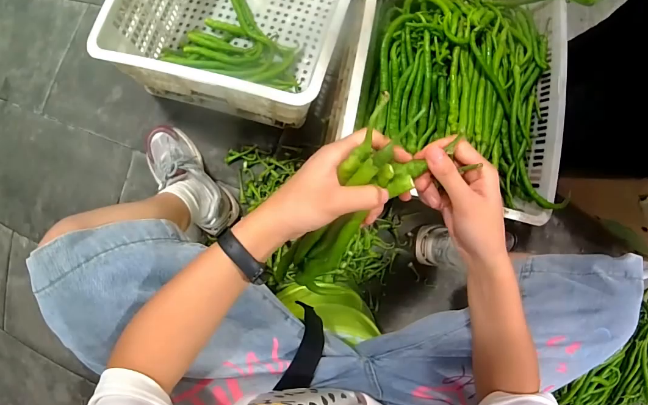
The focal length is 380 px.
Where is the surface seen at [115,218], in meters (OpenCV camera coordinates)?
(-0.239, 0.015, 0.381)

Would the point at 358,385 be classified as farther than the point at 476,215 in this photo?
Yes

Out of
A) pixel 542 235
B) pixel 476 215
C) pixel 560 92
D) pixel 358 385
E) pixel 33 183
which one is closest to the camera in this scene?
pixel 476 215

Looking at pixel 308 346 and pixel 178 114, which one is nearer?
pixel 308 346

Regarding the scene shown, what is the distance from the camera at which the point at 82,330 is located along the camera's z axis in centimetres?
29.5

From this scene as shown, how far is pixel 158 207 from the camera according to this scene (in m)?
0.51

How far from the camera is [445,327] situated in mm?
485

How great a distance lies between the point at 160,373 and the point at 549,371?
0.47 meters

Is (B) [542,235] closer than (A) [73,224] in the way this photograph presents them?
No

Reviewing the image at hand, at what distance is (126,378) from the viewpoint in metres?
0.27

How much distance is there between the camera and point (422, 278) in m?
0.82

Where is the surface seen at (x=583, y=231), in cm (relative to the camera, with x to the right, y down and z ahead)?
(73.6, 7.3, 87.6)

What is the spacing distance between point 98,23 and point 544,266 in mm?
787

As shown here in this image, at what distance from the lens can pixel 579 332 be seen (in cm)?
38.2

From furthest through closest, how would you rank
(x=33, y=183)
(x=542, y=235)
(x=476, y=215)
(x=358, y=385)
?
(x=542, y=235)
(x=33, y=183)
(x=358, y=385)
(x=476, y=215)

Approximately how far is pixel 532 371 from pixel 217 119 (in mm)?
722

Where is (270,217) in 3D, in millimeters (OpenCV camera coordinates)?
(-44, 12, 307)

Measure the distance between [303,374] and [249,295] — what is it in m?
0.12

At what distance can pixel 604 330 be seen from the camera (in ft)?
1.20

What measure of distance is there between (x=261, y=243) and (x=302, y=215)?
44mm

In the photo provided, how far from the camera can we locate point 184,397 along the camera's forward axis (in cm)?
36.6

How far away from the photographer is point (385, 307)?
2.718 feet

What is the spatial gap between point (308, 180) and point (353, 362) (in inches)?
11.03
